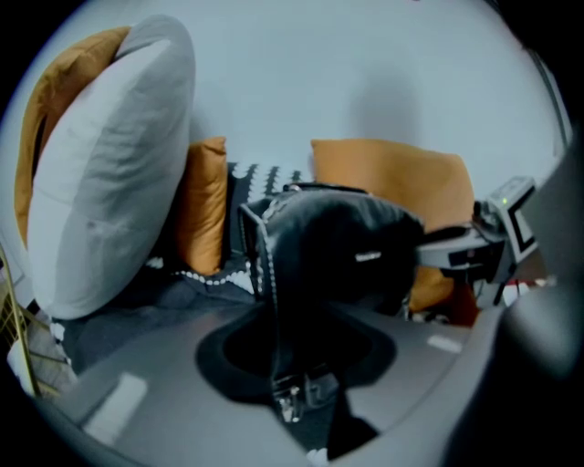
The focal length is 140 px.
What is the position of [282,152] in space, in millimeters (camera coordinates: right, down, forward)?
(-27, -235, 365)

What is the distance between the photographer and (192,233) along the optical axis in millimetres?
286

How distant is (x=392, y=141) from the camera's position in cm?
25.0

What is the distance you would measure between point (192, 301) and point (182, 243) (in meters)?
0.14

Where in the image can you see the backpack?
(342,256)

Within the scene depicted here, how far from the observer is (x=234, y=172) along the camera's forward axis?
361 millimetres

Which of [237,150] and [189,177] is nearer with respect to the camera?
[189,177]

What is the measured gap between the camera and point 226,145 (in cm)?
36.4

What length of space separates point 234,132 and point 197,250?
1.168 feet

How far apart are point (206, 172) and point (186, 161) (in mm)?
51

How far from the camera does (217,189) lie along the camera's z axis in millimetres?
294

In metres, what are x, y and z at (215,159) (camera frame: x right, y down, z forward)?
(-0.167, -0.164, 0.258)

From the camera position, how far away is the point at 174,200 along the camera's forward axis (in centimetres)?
24.9

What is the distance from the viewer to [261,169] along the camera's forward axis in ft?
1.20

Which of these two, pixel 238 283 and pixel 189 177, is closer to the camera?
pixel 189 177

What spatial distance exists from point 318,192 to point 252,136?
378 mm

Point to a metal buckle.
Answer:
[290,408]

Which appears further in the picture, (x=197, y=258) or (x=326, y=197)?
(x=197, y=258)

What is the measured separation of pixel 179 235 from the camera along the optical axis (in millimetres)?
277
